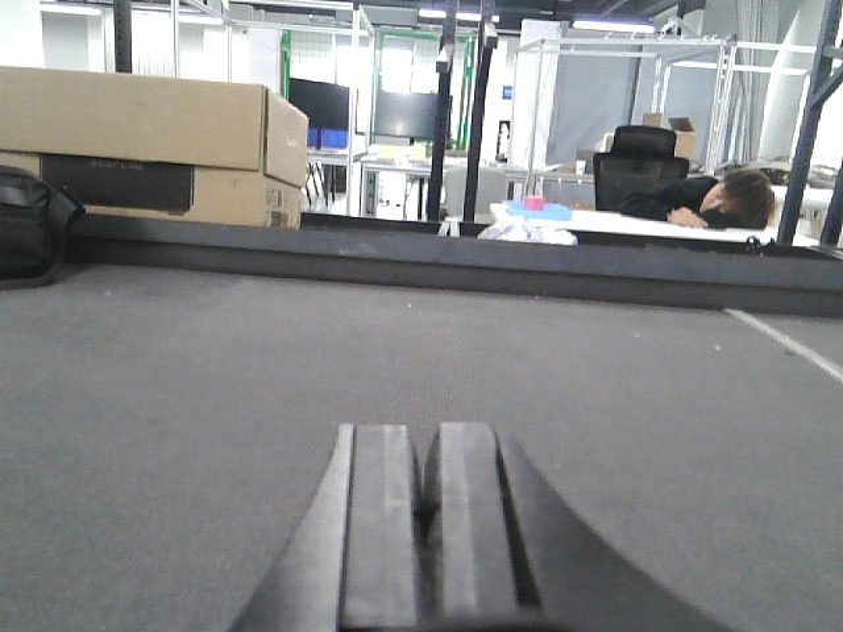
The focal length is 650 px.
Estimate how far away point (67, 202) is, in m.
0.897
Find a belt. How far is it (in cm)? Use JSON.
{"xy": [199, 357], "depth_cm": 66.4}
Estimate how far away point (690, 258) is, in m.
0.969
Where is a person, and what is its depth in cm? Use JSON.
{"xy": [718, 198], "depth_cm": 235.7}
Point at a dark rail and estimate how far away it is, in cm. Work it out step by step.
Position in the image: (422, 263)
Endpoints: (456, 290), (460, 240)
Apparent size = sqrt((460 - 456)^2 + (290 - 240)^2) = 50 px
Physical size: about 7.7 cm
Depth = focal length * physical size / apparent size = 650 * 7.7 / 50 = 100.1 cm
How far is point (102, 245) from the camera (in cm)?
101.1
